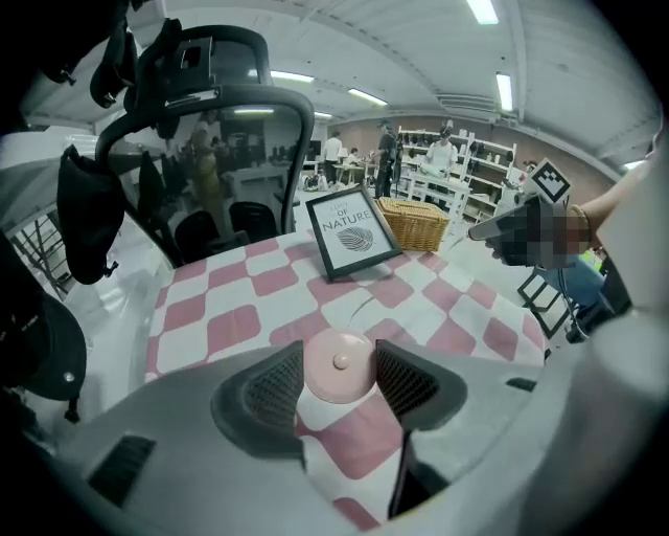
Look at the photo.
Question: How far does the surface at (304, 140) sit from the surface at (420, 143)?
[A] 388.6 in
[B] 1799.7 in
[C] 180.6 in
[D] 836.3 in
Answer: [C] 180.6 in

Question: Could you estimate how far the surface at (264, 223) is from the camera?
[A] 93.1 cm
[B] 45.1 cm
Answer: [B] 45.1 cm

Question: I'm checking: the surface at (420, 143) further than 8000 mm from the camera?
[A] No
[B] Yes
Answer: [A] No

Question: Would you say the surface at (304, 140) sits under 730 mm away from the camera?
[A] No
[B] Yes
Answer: [B] Yes

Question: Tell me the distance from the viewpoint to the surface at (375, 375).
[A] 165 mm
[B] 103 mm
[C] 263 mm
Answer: [B] 103 mm

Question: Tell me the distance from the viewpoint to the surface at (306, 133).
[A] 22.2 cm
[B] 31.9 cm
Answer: [B] 31.9 cm

